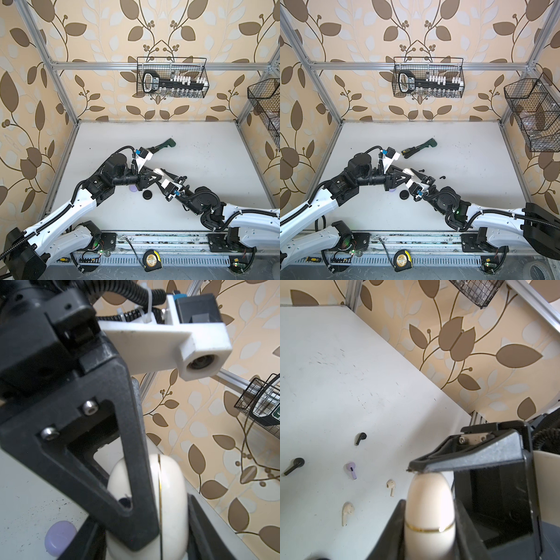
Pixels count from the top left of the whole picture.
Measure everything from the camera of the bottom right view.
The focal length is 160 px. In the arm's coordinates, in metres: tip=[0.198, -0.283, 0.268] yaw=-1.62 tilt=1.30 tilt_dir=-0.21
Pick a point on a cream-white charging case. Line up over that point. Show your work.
Cream-white charging case: at (430, 519)
Going straight down, the gripper lands at: (429, 510)
Offset right in the picture ≈ -0.014 m
Offset up in the picture ≈ -0.013 m
Picture right, in the arm's axes = (cos(yaw), sin(yaw)) = (cos(-1.62), sin(-1.62)) = (-0.049, -0.999)
Picture up, in the arm's axes = (-sin(yaw), cos(yaw)) = (0.999, -0.049)
Move = offset right · picture right + offset up · picture up = -0.014 · (-0.049, -0.999) + (-0.013) · (0.999, -0.049) = (-0.012, 0.015) m
Target = tip + move = (0.198, -0.283) + (-0.012, 0.015) = (0.186, -0.268) m
Length of the move = √((-0.012)² + 0.015²) = 0.019 m
Lined up before the move (within 0.02 m)? 0.019 < 0.02, so yes
